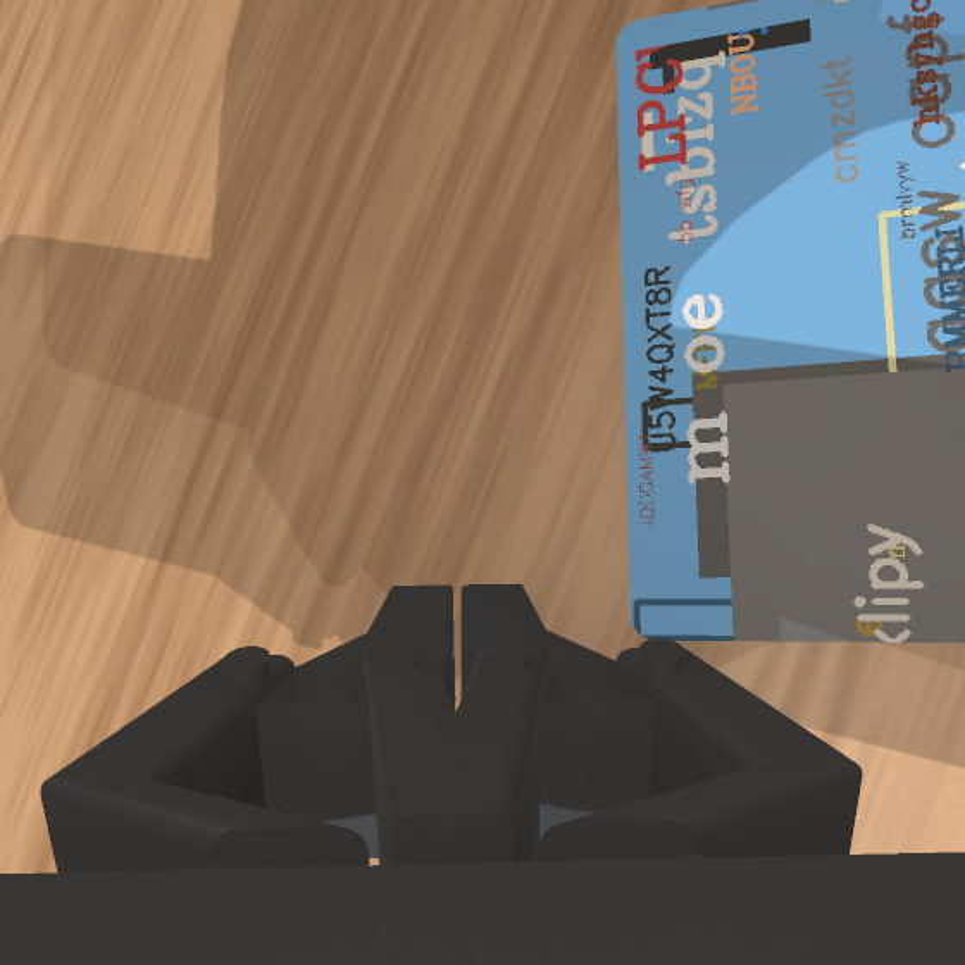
**left shift needed to align gripper with the card located at 795,319? (yes/no)**
No.

**how far do I still have to push forward to be even with the card located at 795,319**
Around 0.5 inches.

**In the photo, does point 617,56 appear to the left of the hand? (yes/no)**
No.

**Compute the lateral displacement of point 249,529 from the center of the fingertips.**
1.2 inches to the left.

**In this image, how far are the gripper's fingertips from point 867,171?**
Around 3.2 inches.

**Ignoring left-right and up-down, how far ahead of the fingers along the tool axis is point 617,56?**
Around 1.5 inches.

**Forward distance along the approach axis, fingertips to point 249,529?**
Around 1.0 inches.

